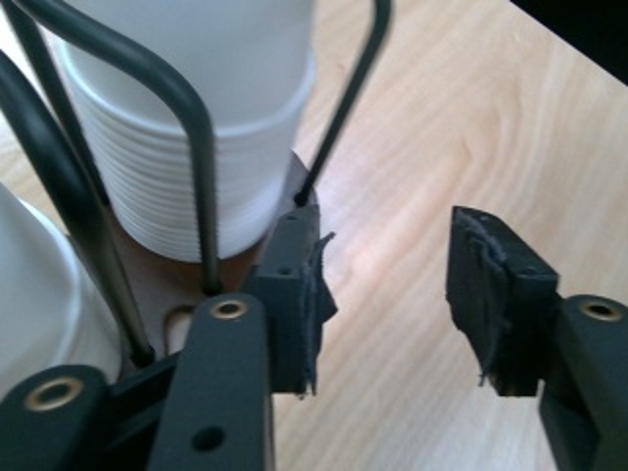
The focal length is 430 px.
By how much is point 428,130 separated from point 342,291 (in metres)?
0.136

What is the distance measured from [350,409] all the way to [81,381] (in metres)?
0.149

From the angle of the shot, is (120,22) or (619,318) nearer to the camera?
(619,318)

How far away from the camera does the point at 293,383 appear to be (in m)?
0.078

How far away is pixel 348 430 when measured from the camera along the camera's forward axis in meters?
0.184

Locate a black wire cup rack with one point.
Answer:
[193, 126]

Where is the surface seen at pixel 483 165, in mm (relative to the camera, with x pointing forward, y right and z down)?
(278, 114, -47)

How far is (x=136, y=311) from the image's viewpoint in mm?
127

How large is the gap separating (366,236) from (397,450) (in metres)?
0.106

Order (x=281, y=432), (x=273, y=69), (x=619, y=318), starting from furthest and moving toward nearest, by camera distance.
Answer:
(x=281, y=432) → (x=273, y=69) → (x=619, y=318)

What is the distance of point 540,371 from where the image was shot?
0.251ft

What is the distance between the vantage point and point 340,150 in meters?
0.257

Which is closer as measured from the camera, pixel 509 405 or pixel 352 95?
pixel 352 95

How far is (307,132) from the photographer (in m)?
0.258

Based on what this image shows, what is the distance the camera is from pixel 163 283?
0.185 meters

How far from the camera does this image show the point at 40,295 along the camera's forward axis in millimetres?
100

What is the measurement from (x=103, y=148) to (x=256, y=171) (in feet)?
0.160

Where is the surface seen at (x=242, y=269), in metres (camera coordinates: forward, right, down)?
(0.197, -0.032, 0.016)
